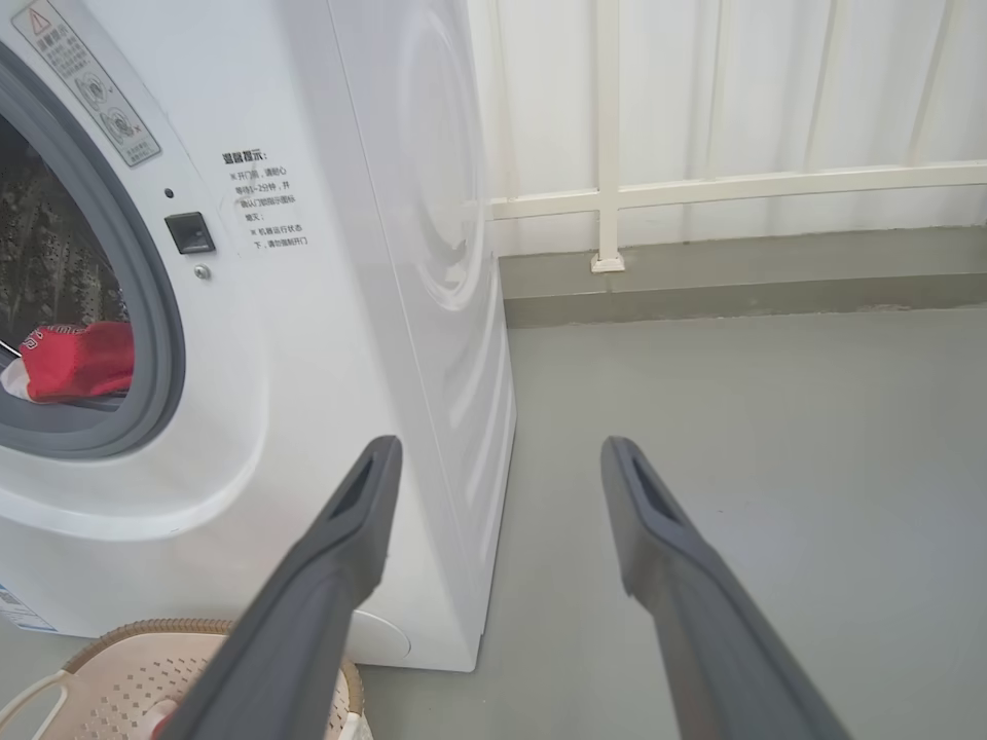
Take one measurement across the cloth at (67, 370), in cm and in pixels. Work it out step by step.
Real size: about 6.6 cm
Edge pixels: (64, 325), (69, 399)
Size in the image = sqrt((69 - 64)^2 + (399 - 325)^2) = 74 px
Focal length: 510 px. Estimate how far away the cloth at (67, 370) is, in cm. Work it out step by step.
Depth = focal length * real size / size in the image = 510 * 6.6 / 74 = 45.5 cm
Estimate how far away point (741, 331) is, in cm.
94.2
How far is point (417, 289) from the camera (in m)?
0.340
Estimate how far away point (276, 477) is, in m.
0.344
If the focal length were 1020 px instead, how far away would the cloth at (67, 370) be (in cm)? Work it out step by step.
Depth = focal length * real size / size in the image = 1020 * 6.6 / 74 = 91.0 cm
